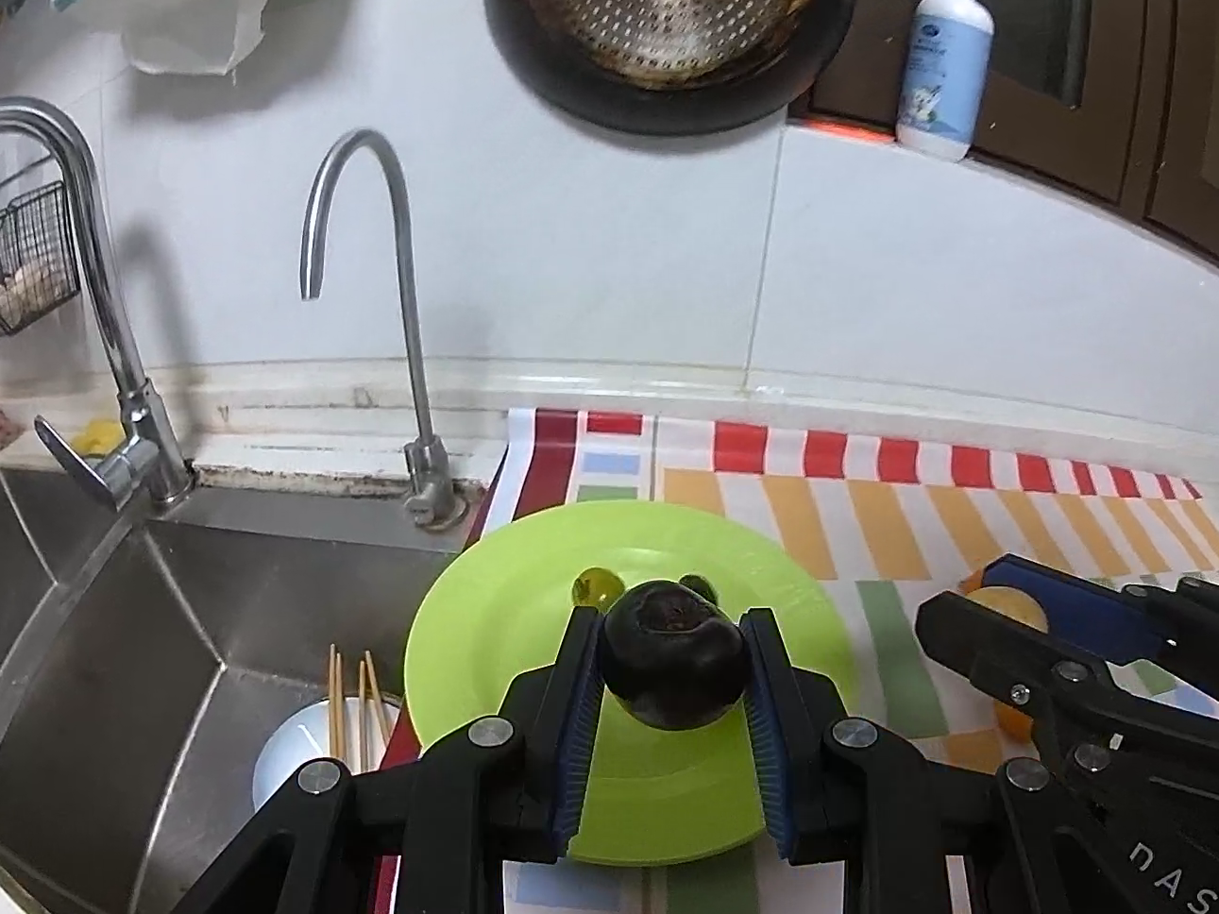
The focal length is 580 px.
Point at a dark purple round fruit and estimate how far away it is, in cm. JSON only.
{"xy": [674, 668], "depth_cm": 9.9}
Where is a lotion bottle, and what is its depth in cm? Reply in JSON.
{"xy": [948, 63], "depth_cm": 29.7}
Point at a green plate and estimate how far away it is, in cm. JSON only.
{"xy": [490, 639], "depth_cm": 27.7}
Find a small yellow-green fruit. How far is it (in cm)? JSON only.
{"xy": [596, 589], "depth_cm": 28.8}
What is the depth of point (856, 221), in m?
0.367
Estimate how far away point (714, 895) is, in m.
0.187
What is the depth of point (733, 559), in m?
0.332
